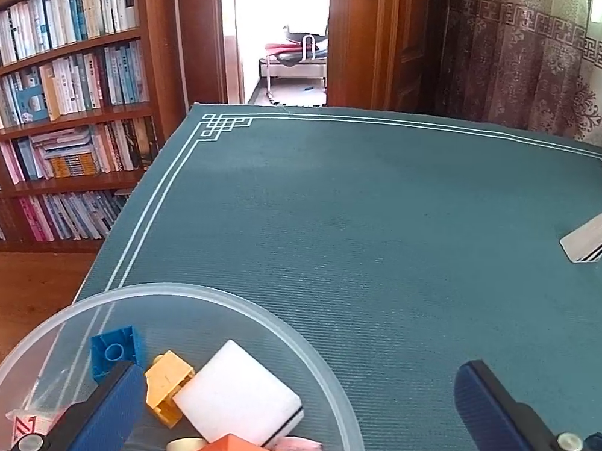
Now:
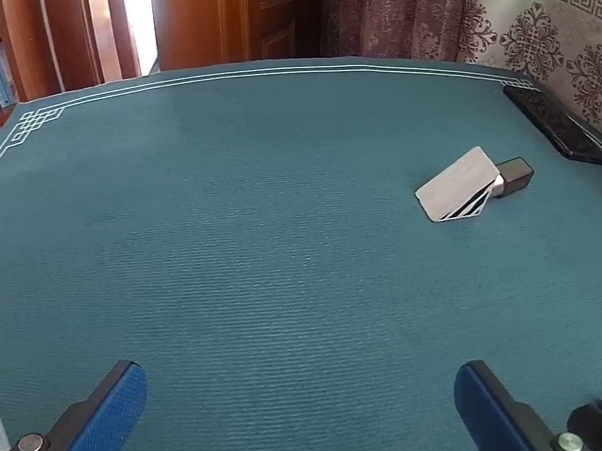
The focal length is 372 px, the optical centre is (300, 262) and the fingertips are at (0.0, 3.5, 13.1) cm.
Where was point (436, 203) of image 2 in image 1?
[574, 250]
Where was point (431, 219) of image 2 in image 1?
[570, 260]
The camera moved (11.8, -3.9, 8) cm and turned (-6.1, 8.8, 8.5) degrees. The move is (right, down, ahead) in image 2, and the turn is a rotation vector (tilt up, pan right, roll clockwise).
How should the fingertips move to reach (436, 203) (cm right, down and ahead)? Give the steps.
In image 1: (574, 250)
Lens distortion: too large to triangulate
Depth by eye ≈ 24.2 cm
Right of the camera ≈ 9.3 cm
Down from the camera ≈ -4.0 cm
Offset = (right, down, depth) - fingertips = (9.3, -4.0, 24.2) - (0.0, 3.5, 13.1) = (9.3, -7.5, 11.1) cm
Between the fingers? no
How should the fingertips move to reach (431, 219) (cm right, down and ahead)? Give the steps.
In image 1: (570, 260)
Lens distortion: too large to triangulate
Depth by eye ≈ 24.3 cm
Right of the camera ≈ 9.0 cm
Down from the camera ≈ -2.9 cm
Offset = (right, down, depth) - fingertips = (9.0, -2.9, 24.3) - (0.0, 3.5, 13.1) = (9.0, -6.4, 11.2) cm
Between the fingers? no
